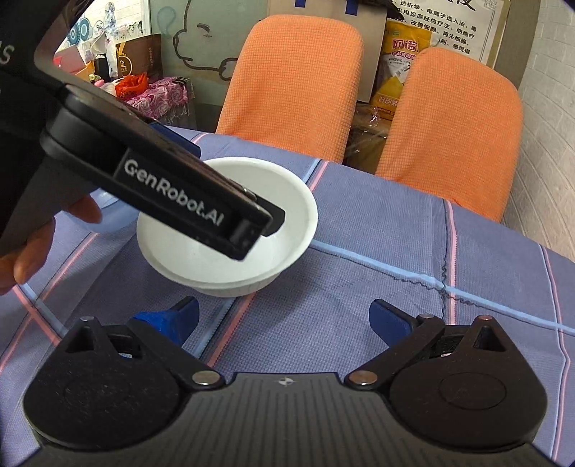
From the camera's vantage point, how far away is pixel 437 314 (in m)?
0.175

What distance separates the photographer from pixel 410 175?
63.9cm

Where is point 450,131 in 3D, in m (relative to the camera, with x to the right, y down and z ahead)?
(0.408, -0.260, 0.549)

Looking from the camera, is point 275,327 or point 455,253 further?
point 455,253

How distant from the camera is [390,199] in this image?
0.845 ft

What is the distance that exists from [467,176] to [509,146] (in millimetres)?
157

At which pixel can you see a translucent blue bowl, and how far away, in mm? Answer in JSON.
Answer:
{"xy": [111, 212], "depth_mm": 181}

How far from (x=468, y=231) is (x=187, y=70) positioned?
1566 mm

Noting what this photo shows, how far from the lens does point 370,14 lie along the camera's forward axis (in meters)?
0.632

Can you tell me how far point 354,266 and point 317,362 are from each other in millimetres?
80

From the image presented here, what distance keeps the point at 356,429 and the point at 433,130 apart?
2.292 feet

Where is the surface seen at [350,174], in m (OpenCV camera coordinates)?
(0.067, -0.065, 0.279)

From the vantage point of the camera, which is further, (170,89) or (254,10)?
(170,89)

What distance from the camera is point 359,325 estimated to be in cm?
17.0

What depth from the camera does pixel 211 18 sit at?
0.982 meters

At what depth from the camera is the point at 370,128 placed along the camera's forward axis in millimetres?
832

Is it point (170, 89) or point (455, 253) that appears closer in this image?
point (455, 253)

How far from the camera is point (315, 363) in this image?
152mm
